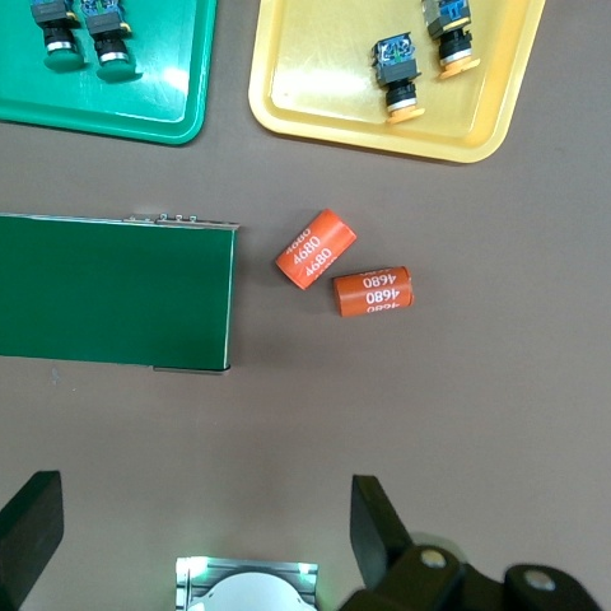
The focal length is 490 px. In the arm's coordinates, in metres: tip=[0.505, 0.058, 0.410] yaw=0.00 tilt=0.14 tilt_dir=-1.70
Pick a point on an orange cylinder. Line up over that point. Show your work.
Orange cylinder: pixel (326, 238)
Where the gripper would land: (235, 277)
Gap right in the image ≈ 0.095 m
Gap up in the image ≈ 0.036 m
Image right, in the arm's axes = (cos(yaw), sin(yaw)) = (cos(0.00), sin(0.00)) = (1.000, 0.000)
Image up, in the arm's axes = (-sin(yaw), cos(yaw)) = (0.000, 1.000)
Move = gap right × image right + gap up × image up = 0.095 × (1.000, 0.000) + 0.036 × (0.000, 1.000) = (0.095, 0.036) m
Target = tip + move = (0.505, 0.058) + (0.095, 0.036) = (0.600, 0.094) m
Distance to move = √(0.095² + 0.036²) = 0.102 m
Lined up already (within 0.02 m)? 0.102 ≥ 0.02, so no
